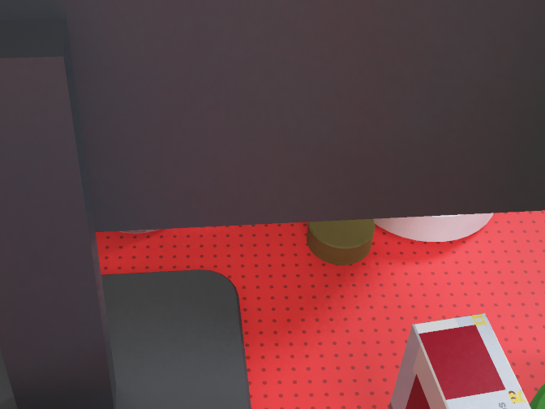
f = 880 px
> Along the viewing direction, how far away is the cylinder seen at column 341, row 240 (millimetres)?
Approx. 627mm
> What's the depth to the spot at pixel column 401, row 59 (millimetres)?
Approx. 390mm
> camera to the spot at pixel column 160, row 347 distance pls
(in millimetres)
Approx. 568mm
